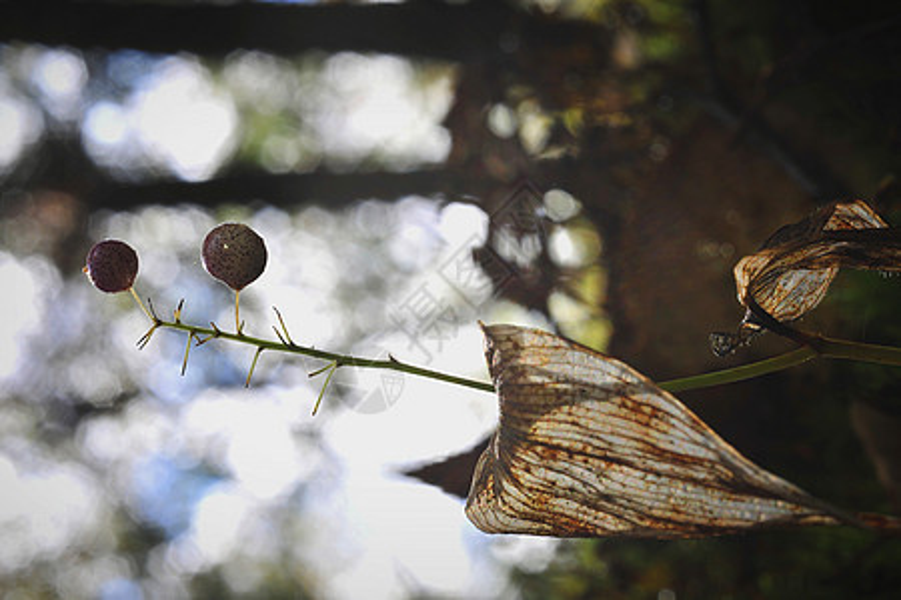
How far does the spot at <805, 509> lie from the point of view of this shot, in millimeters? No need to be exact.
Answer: 74 millimetres
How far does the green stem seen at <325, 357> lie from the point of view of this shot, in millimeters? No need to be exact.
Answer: 91 millimetres
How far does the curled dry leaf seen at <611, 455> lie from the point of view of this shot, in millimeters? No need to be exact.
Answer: 82 millimetres
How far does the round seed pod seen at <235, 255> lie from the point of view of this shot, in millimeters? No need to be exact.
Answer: 90 millimetres
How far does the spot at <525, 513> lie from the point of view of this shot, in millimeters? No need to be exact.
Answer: 88 millimetres
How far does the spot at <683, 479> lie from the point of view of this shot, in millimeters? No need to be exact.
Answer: 80 millimetres
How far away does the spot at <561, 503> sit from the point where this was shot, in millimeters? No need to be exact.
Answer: 86 millimetres
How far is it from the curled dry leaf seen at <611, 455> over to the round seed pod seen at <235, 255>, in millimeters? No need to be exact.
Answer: 40 millimetres
